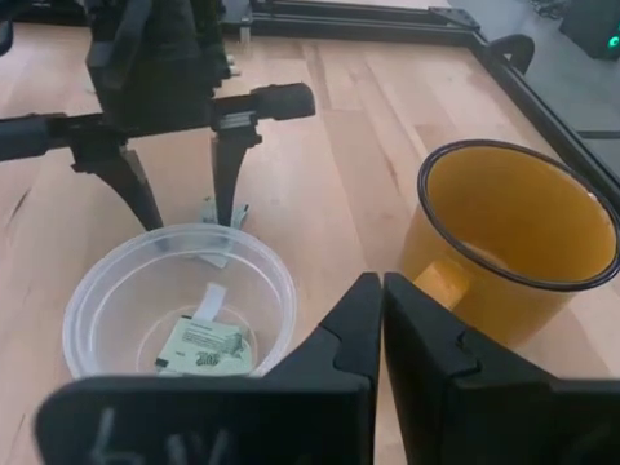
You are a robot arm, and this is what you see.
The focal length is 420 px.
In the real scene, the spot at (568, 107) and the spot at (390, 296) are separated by 288.7 cm, point to point.
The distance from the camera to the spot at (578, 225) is 23.4 cm.
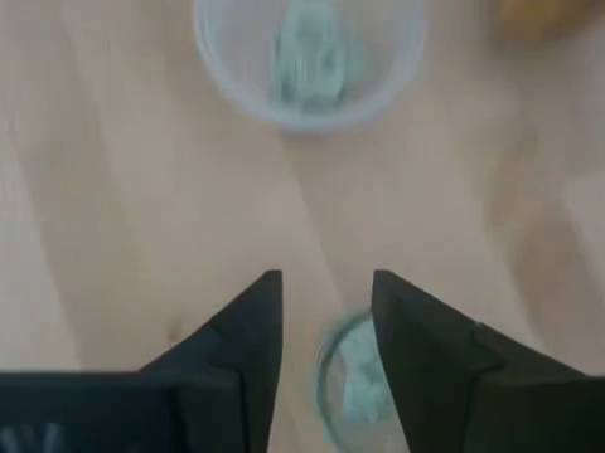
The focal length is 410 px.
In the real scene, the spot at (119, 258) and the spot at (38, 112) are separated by 9.4 cm, point to point.
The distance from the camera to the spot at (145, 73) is 22.4 cm.
